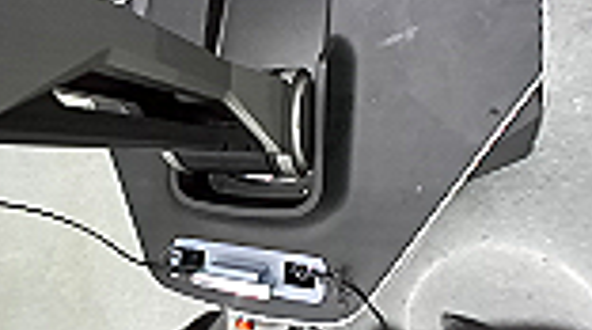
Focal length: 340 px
Measure the straight-line distance from the surface at [77, 130] to the surface at [180, 282]. Use centimetres. Answer: The distance of the surface at [77, 130] from the surface at [180, 282] is about 35.7 cm.
I want to know how far the surface at [77, 130] is from the camera. Use centimetres. Answer: The estimated depth of the surface at [77, 130] from the camera is 17.4 cm.
In this image, is the surface at [343, 9] over 80 cm away from the camera? Answer yes or no. Answer: no
What distance separates the surface at [172, 221] from the camera? Use centimetres. Answer: The distance between the lens and the surface at [172, 221] is 49.2 cm.
